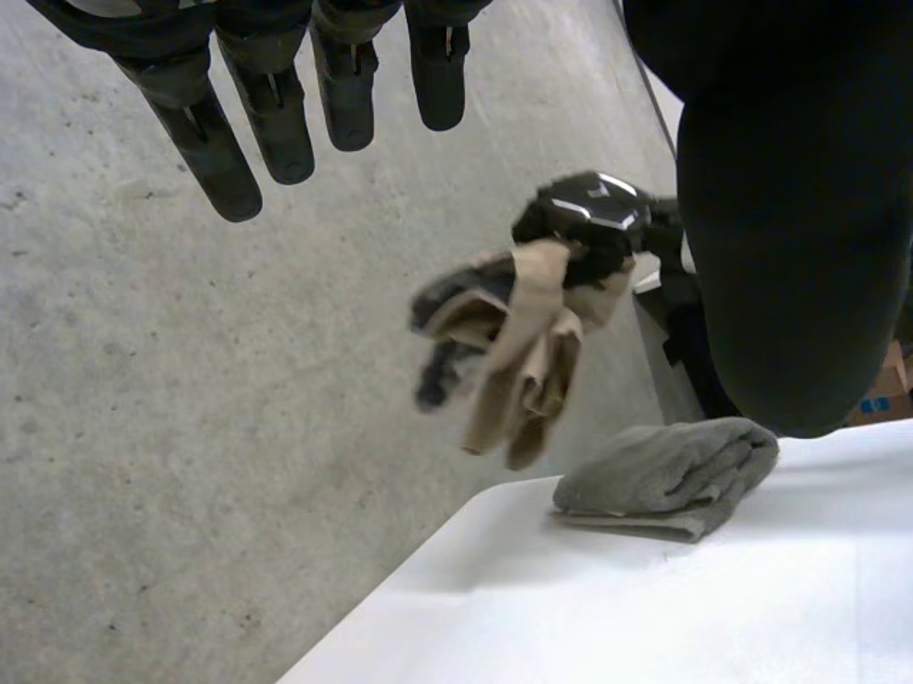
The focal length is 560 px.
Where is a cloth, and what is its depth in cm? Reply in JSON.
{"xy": [671, 483], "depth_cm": 55.2}
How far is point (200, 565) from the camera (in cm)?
58.8
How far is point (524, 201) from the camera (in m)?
1.34
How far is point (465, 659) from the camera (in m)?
0.50
